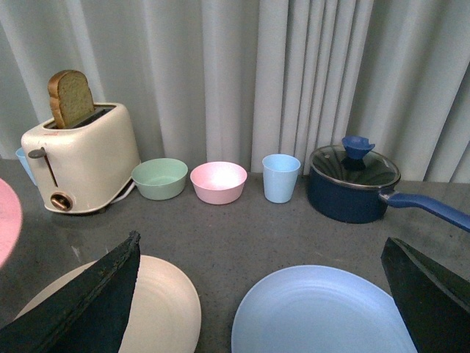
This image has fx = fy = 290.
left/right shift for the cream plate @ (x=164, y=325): 9.7 cm to the left.
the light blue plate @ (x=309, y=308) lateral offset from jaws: 9.0 cm to the right.
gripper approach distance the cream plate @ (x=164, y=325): 14.6 cm.
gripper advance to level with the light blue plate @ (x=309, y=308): 17.4 cm.
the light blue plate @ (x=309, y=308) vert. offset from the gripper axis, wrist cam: 27.1 cm down.
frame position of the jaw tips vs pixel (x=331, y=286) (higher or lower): Higher.
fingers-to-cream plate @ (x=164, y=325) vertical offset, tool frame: 26.7 cm down.
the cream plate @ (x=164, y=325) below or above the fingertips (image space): Below.
